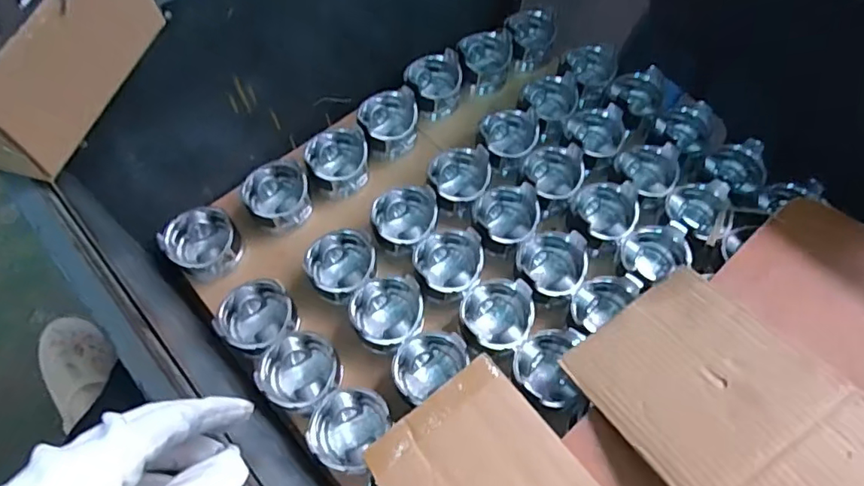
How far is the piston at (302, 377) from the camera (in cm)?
63.5
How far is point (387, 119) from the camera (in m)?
0.78
